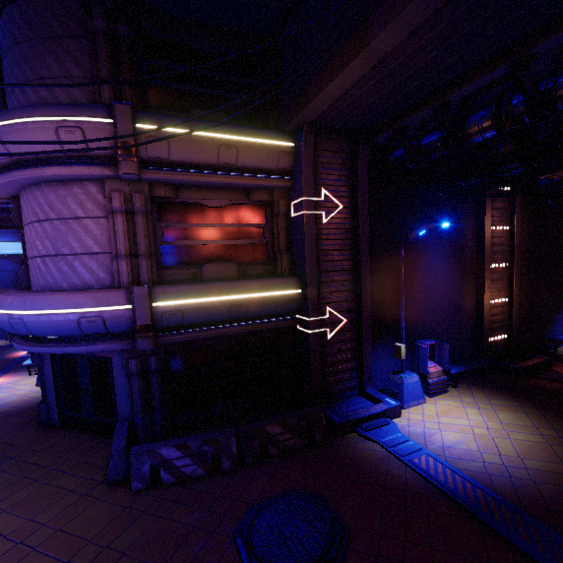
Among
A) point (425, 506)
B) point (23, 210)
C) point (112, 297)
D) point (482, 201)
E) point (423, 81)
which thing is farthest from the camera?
point (482, 201)

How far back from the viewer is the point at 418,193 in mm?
11824

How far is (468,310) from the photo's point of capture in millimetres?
13712

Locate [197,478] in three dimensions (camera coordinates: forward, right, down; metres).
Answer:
(7.67, -2.06, 4.88)

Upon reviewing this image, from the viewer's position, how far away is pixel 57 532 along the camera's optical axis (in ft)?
20.8

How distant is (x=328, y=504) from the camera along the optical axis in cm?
648

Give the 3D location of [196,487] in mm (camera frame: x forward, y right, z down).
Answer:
(7360, -1998, 4891)

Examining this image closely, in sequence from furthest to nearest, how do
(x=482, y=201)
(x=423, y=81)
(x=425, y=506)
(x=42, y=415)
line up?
(x=482, y=201), (x=42, y=415), (x=423, y=81), (x=425, y=506)

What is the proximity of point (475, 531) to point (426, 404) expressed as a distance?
535 centimetres

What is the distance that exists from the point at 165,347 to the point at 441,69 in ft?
33.4

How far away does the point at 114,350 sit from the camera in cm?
951

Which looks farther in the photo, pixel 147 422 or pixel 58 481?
pixel 147 422

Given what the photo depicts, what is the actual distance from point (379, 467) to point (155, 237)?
29.2 ft

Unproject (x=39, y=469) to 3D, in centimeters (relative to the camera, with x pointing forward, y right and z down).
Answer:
(851, -643, 505)

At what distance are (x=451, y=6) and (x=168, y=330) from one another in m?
9.50

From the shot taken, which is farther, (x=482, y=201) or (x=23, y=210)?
(x=482, y=201)

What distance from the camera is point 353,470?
7524 mm

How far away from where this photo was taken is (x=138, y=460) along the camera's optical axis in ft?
24.7

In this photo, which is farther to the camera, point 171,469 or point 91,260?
point 91,260

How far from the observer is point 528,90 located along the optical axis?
6.66 meters

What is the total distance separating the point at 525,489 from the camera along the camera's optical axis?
6.50 meters

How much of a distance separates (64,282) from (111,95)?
5.28 meters

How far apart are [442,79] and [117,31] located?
8.53 metres
